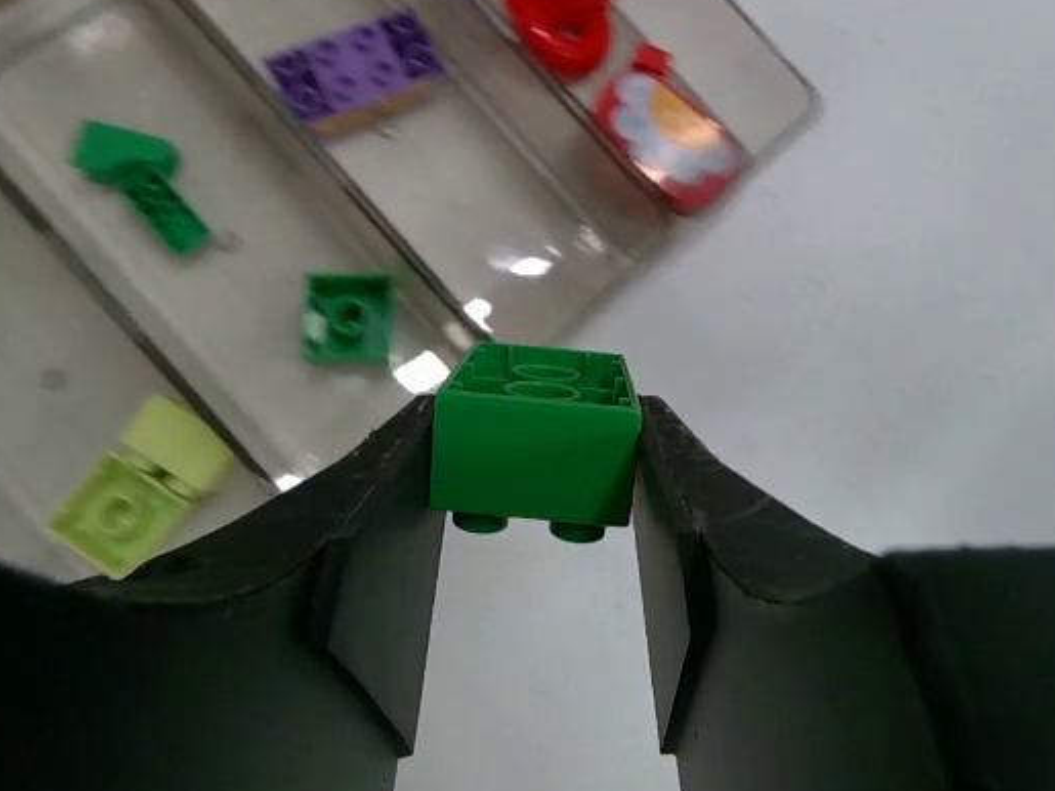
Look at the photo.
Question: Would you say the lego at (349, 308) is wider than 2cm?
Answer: Yep.

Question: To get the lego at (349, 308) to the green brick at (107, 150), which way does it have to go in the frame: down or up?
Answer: Up.

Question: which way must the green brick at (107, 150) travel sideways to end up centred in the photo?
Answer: Right.

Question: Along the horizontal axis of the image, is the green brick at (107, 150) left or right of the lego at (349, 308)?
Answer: Left.

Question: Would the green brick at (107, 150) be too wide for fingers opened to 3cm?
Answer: Nope.

